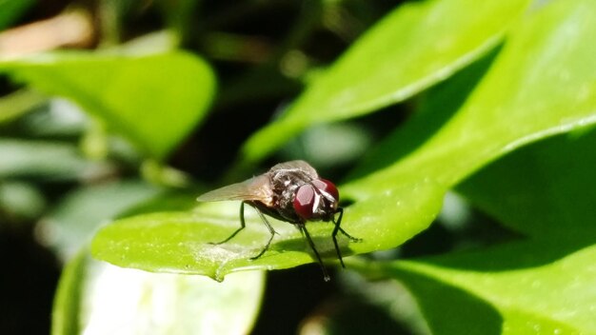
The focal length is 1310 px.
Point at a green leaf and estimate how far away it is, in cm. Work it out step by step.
Location: (286, 246)
Edge pixels: (94, 252), (437, 209)
Apparent span = √((437 − 94)² + (252 − 209)²) = 346 px
Real span ≈ 1.4 cm
Depth = focal length × real span / apparent span = 1310 × 1.4 / 346 = 5.3 cm
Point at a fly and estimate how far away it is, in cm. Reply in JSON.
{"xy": [287, 203], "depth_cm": 5.8}
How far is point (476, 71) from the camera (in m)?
0.062
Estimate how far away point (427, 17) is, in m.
0.063
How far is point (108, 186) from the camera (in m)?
0.077
